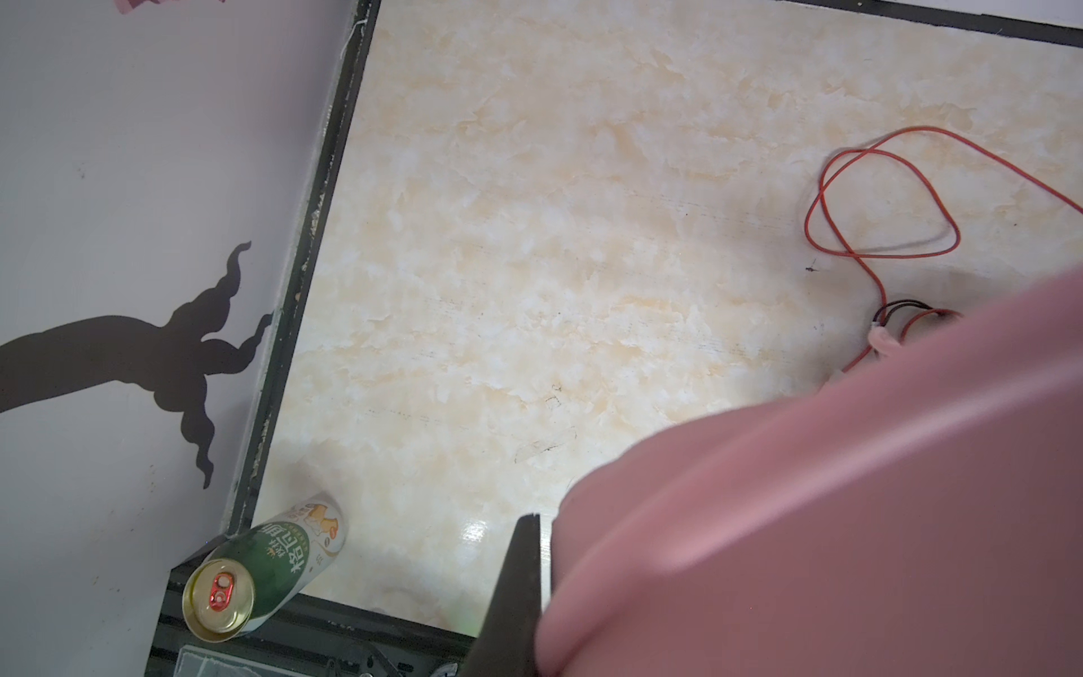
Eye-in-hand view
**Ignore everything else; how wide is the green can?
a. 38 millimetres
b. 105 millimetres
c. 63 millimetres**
c.

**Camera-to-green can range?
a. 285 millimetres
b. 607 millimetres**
a.

